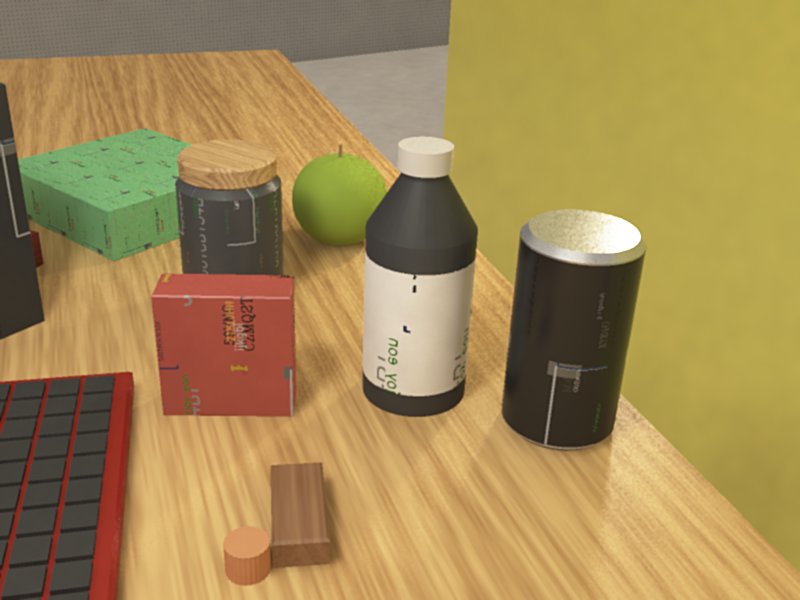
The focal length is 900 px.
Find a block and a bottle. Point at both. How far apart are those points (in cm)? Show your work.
Block: pixel (299, 515), depth ≈ 42.5 cm
Bottle: pixel (418, 286), depth ≈ 48.9 cm
Difference in the image plane ≈ 12.3 cm
Depth difference = 48.9 − 42.5 = 6.4 cm
Distance = √(difference in the image plane² + depth difference²) = √(12.3² + 6.4²) = 13.9 cm
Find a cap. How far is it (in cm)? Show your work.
Position in the image: (247, 555)
Opposite edges: (245, 526), (249, 585)
Span in pixels = √((249 − 245)² + (585 − 526)²) = 59 px
Real span ≈ 2.6 cm
Depth = focal length × real span / span in pixels = 900 × 2.6 / 59 = 39.7 cm
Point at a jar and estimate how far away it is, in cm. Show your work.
Position in the image: (229, 209)
Opposite edges: (177, 209), (281, 206)
Span in pixels = √((281 − 177)² + (209 − 206)²) = 104 px
Real span ≈ 6.8 cm
Depth = focal length × real span / span in pixels = 900 × 6.8 / 104 = 58.8 cm
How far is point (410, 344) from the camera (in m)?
0.51
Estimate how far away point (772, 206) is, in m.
0.82
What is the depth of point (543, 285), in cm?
46.2
